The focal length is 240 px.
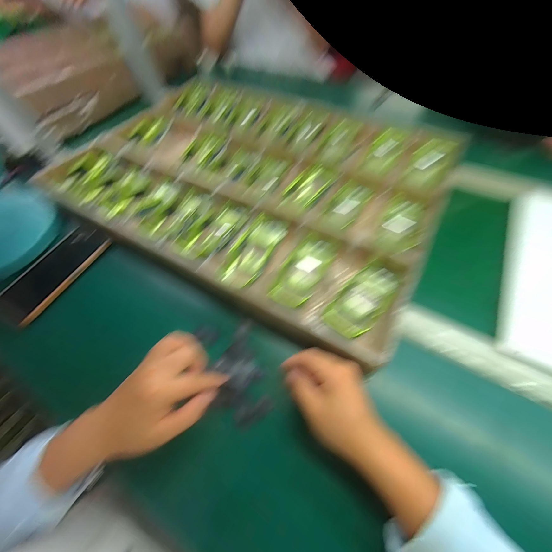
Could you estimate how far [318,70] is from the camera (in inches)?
33.87

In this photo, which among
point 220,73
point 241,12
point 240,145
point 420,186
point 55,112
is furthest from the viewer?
point 220,73

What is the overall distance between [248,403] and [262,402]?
17mm

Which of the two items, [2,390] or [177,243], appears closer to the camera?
[177,243]

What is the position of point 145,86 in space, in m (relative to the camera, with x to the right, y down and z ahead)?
(-0.365, -0.532, 0.684)

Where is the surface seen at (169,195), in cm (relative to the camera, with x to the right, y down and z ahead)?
(-19.0, -14.3, 43.4)

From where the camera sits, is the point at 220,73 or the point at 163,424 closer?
the point at 163,424

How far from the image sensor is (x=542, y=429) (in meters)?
0.501

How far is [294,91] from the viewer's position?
36.24 inches

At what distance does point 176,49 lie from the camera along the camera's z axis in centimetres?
74.0

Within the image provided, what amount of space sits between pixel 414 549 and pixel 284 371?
167 millimetres

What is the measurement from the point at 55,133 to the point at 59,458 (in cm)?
68.6

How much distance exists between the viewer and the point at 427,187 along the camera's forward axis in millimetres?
445

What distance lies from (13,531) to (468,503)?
1.184ft

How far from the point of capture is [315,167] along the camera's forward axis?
1.473 ft

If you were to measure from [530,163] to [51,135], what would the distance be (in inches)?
42.19

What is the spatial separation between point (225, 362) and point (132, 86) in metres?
0.788

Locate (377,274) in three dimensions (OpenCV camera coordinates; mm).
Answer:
(145, -2, 350)

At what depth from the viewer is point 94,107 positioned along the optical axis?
2.026 ft

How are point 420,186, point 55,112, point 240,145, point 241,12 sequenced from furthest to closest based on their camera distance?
1. point 241,12
2. point 55,112
3. point 240,145
4. point 420,186

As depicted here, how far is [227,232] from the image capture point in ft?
1.240

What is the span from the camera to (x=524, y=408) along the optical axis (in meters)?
0.534

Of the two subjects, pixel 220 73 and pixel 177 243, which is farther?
pixel 220 73
